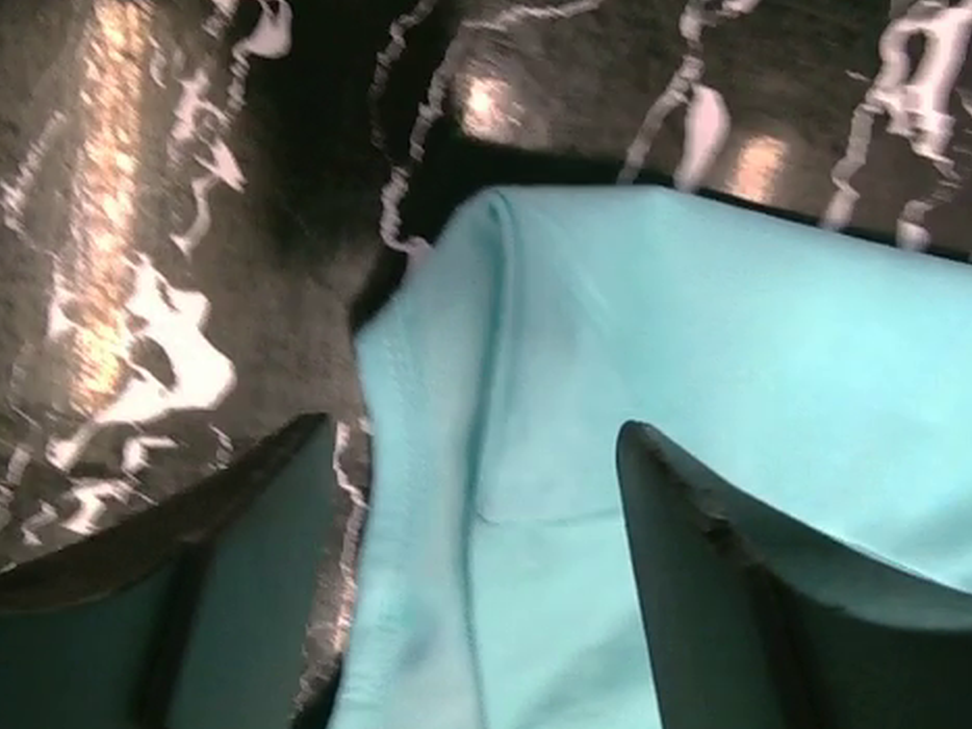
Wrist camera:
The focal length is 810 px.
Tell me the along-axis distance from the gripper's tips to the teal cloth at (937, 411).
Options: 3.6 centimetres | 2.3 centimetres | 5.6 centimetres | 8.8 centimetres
5.6 centimetres
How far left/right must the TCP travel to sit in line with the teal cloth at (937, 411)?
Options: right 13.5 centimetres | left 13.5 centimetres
right 13.5 centimetres
